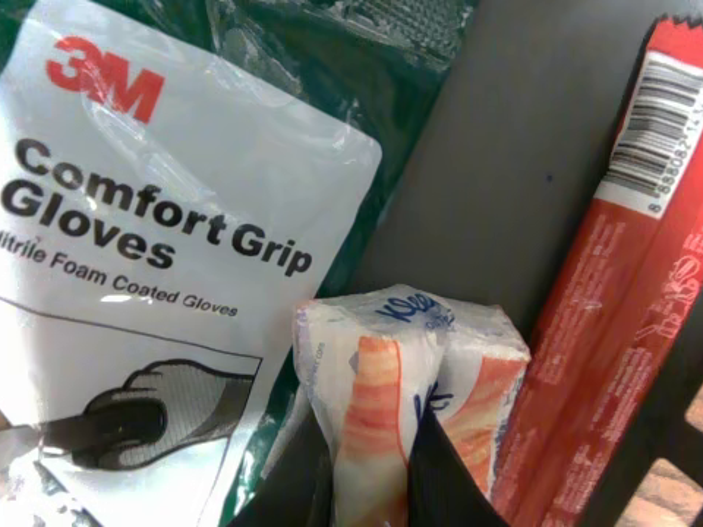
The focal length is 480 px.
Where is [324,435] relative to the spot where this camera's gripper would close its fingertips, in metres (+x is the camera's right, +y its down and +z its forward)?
(-0.005, -0.006, -0.018)

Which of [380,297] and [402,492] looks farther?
[380,297]

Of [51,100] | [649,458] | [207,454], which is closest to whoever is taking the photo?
[51,100]

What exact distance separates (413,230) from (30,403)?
0.242ft

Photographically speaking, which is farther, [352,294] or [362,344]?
[352,294]

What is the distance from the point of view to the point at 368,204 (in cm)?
9.1

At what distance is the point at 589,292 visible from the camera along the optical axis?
100 mm

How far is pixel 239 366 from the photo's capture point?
91 mm

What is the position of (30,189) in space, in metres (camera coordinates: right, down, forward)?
(-0.048, -0.011, 0.071)

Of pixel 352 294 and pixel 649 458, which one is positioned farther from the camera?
pixel 649 458

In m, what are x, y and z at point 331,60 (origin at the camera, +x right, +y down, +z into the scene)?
(-0.003, -0.035, 0.082)

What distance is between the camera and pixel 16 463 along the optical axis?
77mm

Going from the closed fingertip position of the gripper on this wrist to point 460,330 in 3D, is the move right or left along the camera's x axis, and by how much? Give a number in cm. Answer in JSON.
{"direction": "right", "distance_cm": 1.9}

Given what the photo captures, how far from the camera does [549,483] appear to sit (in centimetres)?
10.7

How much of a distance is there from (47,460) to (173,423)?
0.020m

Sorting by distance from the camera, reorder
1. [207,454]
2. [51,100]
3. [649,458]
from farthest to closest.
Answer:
[649,458] → [207,454] → [51,100]

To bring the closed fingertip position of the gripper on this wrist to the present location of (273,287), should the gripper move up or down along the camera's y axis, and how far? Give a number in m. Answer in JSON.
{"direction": "up", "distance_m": 0.029}

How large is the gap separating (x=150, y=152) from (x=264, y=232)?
22 millimetres

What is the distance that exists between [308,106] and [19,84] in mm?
42

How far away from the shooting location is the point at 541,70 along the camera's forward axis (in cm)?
9.3

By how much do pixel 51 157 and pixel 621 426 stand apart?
0.122 metres

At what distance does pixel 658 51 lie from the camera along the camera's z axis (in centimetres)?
9.3

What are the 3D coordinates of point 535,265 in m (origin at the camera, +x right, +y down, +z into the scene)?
(0.040, 0.000, 0.104)

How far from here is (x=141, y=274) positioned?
7.9 cm

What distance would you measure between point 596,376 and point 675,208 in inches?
1.52

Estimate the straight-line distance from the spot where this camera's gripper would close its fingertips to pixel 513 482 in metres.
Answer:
0.041

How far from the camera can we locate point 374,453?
7.2cm
